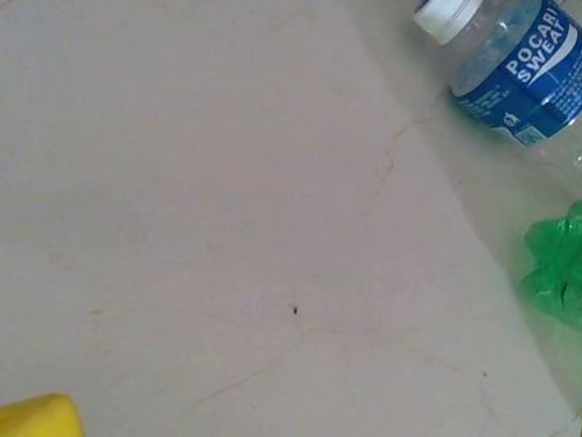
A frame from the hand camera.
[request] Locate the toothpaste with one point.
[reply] Not visible.
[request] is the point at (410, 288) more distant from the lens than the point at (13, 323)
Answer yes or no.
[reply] Yes.
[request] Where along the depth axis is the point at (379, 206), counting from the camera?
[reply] 22.7 centimeters.
